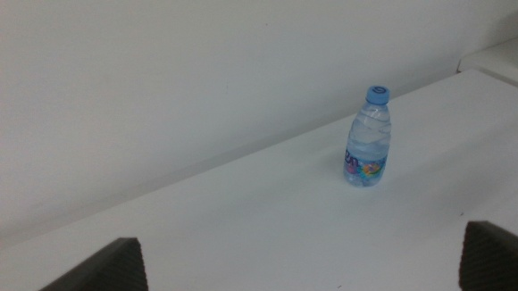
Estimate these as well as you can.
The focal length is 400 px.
Prompt: Give the true size of the bottle along its longest axis. Report lengths in mm. Return JSON.
Response: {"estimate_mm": 158}

Prompt: How far should the jaws open to grab the bottle? Report lengths in mm. Return JSON.
Response: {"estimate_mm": 59}

Prompt: From the camera, how far is the bottle? Report lengths in mm. Return JSON.
Response: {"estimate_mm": 592}

